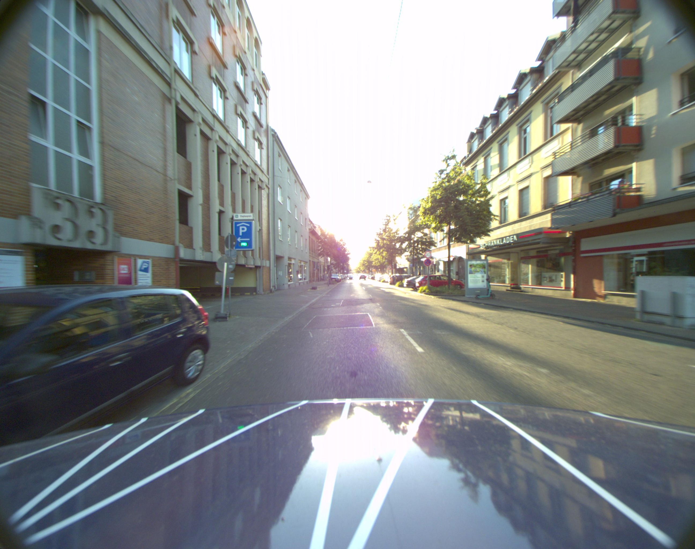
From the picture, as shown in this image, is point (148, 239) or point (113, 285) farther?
point (148, 239)

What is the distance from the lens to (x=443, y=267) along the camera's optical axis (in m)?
33.0

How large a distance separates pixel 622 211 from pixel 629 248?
5.99 feet

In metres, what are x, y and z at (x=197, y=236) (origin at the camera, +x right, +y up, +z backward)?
(-6.40, 1.71, -10.33)

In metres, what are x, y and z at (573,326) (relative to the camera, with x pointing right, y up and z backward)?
(7.18, -1.56, -7.80)

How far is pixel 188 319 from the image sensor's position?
3752 millimetres

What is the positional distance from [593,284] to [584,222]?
11.4 ft

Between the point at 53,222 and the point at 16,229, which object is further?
the point at 53,222

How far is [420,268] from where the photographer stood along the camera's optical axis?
45.0 metres

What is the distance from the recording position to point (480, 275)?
15566mm

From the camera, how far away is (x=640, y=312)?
24.1 feet

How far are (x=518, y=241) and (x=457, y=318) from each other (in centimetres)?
1066

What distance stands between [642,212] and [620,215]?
2.38ft

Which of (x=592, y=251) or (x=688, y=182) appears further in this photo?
(x=592, y=251)

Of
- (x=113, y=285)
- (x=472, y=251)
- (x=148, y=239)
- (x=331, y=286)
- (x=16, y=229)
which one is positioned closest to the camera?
(x=16, y=229)

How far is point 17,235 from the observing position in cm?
477

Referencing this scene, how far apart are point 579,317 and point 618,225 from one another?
6064 millimetres

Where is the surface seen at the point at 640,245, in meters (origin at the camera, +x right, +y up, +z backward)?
(12.28, 1.33, -10.26)

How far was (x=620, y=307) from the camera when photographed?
10349 mm

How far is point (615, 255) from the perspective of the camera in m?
11.3

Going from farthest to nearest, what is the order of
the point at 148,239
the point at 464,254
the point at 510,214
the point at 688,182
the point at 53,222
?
the point at 464,254 > the point at 510,214 > the point at 688,182 > the point at 148,239 > the point at 53,222

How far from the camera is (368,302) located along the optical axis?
46.2 ft

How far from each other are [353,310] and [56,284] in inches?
374
